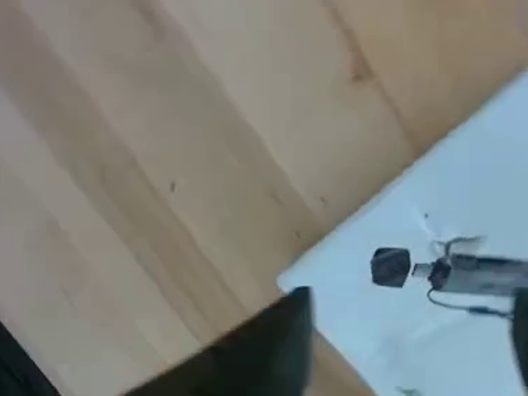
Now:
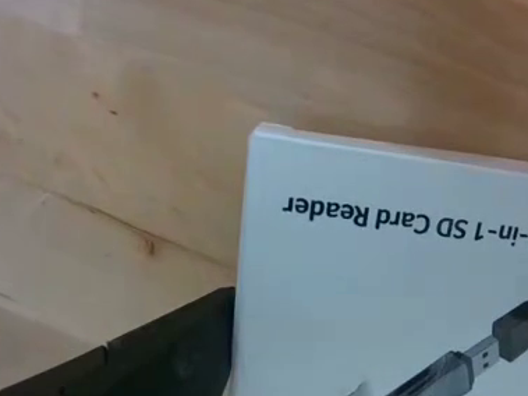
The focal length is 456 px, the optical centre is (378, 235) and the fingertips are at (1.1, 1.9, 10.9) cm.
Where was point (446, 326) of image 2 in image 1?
out of view
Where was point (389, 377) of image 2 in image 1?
[500, 246]
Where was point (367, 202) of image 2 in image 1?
out of view
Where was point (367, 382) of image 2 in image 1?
[483, 238]
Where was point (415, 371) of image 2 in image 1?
[517, 257]
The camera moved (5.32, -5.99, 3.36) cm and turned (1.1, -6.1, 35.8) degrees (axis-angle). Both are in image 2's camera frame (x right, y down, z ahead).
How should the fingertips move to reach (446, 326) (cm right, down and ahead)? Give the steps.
In image 1: out of view, so can't triangulate
Depth ≈ 10.8 cm
Right of the camera = (x − centre x) × depth / focal length = (446 − 378) × 10.8 / 456 = 1.6 cm
Down from the camera = (y − centre y) × depth / focal length = (326 − 235) × 10.8 / 456 = 2.2 cm
Offset = (right, down, depth) − fingertips = (1.6, 2.2, 10.8) − (1.1, 1.9, 10.9) = (0.5, 0.3, -0.1) cm
If I closed now, would that point be between the fingertips? yes
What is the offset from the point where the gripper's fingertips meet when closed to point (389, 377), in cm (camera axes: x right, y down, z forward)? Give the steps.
In image 1: (500, 246)
Lens distortion: small
Without the rotation = (500, 246) rotated by (-1.1, 6.1, -35.8) degrees = (536, 164)
Disparity in y = 164 − 377 = -213 px
Pixels from centre = 164 − 235 = -71 px
Depth = (focal length × move down − pixels from centre × move ahead) / disparity = (456 × (-5.99) − (-71) × 3.36) / (-213) = (-2731.44 − (-238.56)) / (-213) = -2492.88 / (-213) = 11.7 cm
Right of the camera = (x − centre x) × depth / focal length = (389 − 378) × 11.7 / 456 = 0.3 cm
Down from the camera = (y − centre y) × depth / focal length = (377 − 235) × 11.7 / 456 = 3.6 cm
Offset = (right, down, depth) − fingertips = (0.3, 3.6, 11.7) − (1.1, 1.9, 10.9) = (-0.8, 1.7, 0.8) cm
If I closed now, would that point be between the fingertips? no
